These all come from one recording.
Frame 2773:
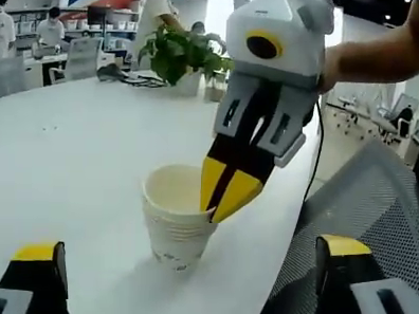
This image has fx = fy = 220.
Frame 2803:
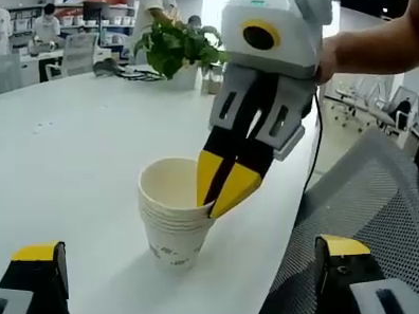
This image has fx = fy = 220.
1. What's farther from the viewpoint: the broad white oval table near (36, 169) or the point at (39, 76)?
the point at (39, 76)
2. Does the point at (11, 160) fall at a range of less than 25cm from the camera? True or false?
false
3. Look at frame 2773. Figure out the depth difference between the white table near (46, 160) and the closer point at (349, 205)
about 7.1cm
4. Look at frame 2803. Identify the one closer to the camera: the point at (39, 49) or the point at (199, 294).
the point at (199, 294)
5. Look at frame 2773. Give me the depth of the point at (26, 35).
about 311.7cm
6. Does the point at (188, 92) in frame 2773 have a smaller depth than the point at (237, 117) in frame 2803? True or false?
false
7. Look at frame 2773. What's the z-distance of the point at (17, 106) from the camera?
about 61.1cm
